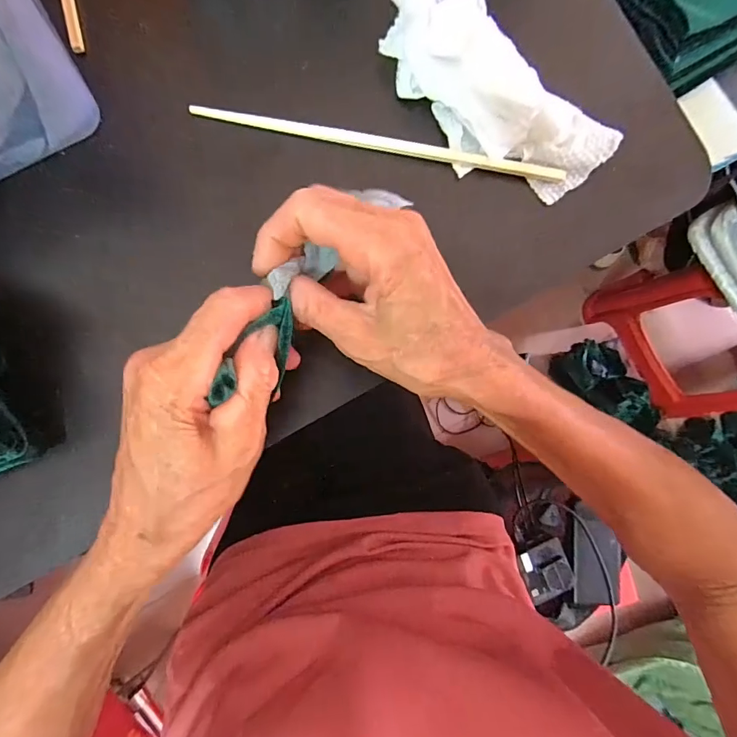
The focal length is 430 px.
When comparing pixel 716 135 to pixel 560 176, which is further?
pixel 716 135

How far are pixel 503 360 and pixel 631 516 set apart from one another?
13.0 centimetres

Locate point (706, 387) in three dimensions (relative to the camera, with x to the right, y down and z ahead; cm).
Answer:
(91.0, 5.2, 117.8)

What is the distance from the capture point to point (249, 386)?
0.600 feet

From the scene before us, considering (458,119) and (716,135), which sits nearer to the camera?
(458,119)

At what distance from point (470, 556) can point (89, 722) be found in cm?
30.2

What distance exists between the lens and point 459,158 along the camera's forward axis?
272 millimetres

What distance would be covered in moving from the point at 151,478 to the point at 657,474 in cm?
25.1

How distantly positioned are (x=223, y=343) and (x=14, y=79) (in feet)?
0.561

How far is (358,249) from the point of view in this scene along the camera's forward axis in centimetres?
18.3

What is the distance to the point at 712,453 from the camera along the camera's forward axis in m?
1.021

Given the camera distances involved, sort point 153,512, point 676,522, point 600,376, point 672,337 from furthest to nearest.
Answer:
point 672,337 → point 600,376 → point 676,522 → point 153,512

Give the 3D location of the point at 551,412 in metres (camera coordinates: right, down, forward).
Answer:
(0.092, 0.022, 0.217)

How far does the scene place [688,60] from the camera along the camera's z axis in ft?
1.210

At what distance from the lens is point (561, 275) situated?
0.284 meters

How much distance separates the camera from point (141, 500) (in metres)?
0.168

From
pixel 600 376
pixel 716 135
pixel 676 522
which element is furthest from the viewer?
pixel 600 376

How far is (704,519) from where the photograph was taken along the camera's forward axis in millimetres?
244

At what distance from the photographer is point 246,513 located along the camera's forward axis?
0.456m

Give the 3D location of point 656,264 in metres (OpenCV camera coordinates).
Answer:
(0.632, -0.230, 0.960)

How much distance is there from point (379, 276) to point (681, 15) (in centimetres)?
37.3

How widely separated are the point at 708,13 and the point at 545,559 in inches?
24.53

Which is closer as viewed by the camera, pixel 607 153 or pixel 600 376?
pixel 607 153
